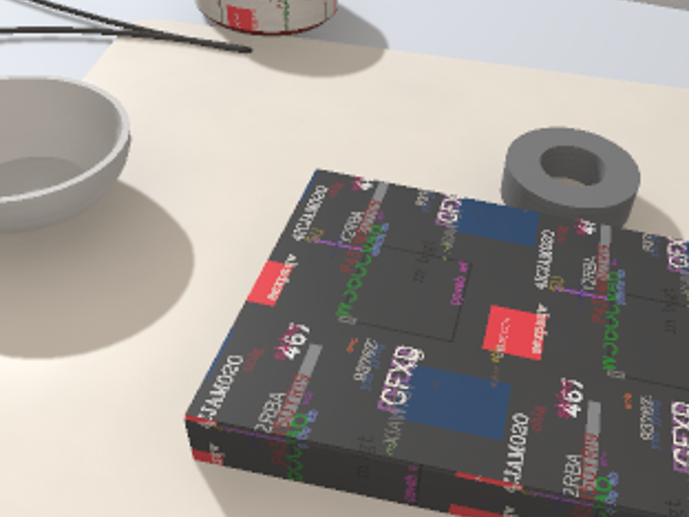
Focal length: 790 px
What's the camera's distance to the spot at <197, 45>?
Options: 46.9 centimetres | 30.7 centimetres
46.9 centimetres
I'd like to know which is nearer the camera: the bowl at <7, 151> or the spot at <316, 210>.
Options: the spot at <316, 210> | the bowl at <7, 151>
the spot at <316, 210>
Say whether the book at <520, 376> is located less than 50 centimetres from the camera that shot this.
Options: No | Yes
Yes
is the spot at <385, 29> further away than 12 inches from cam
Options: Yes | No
Yes
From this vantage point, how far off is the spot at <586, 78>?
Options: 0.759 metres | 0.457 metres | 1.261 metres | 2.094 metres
0.457 metres
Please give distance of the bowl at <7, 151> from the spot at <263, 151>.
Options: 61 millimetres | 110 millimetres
110 millimetres
